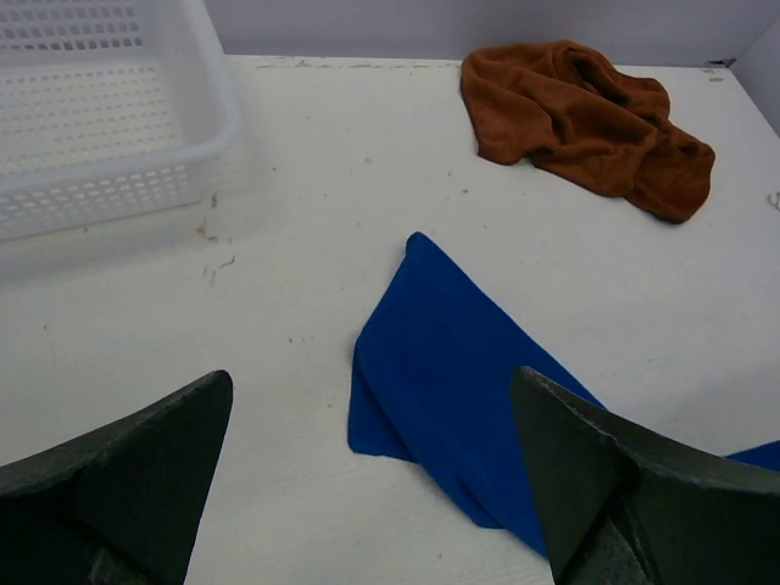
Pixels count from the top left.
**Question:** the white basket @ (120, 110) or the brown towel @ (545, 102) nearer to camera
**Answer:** The white basket.

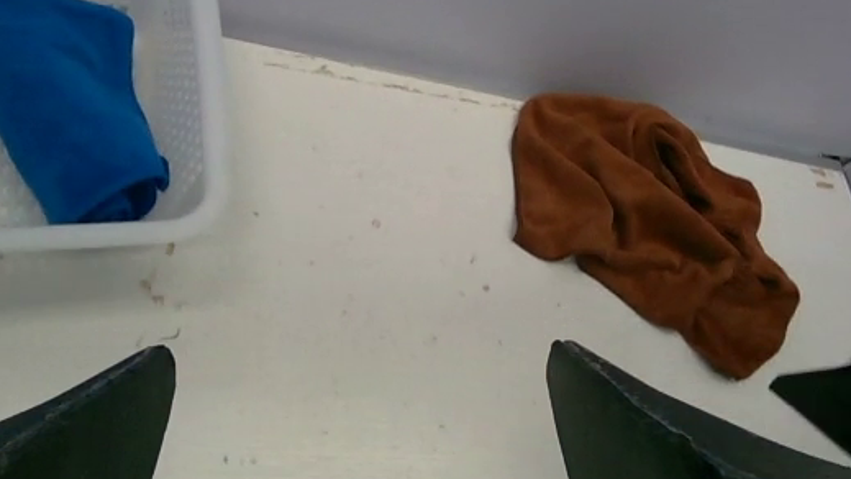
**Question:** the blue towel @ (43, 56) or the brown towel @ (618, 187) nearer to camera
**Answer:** The blue towel.

